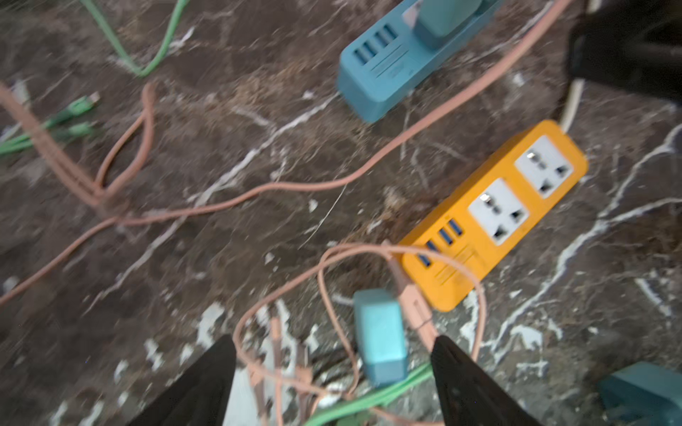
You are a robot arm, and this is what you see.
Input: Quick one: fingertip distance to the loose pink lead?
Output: 90 mm
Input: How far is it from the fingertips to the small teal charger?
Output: 64 mm
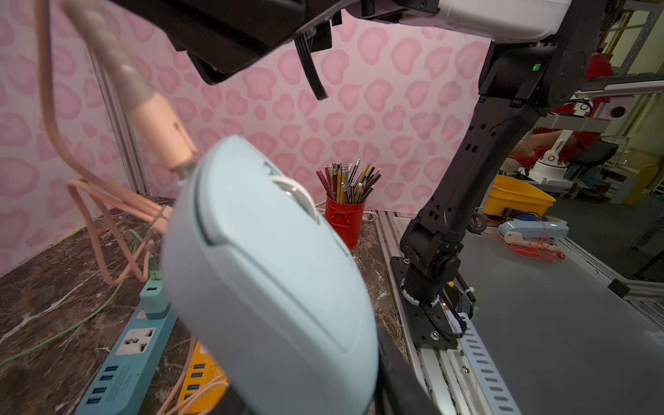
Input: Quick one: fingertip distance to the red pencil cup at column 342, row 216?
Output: 426 mm
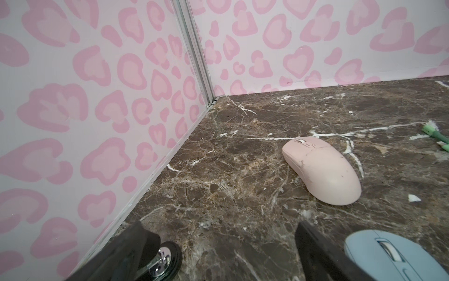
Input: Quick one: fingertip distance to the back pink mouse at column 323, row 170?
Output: 161 mm
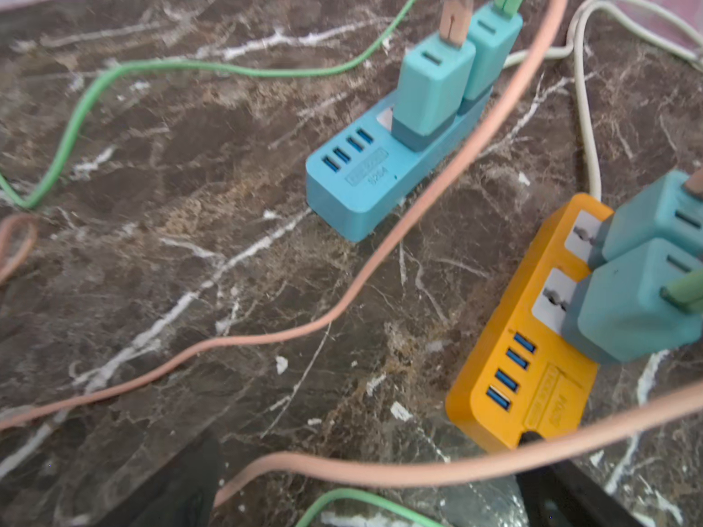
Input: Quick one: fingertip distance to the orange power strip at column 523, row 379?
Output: 93 mm
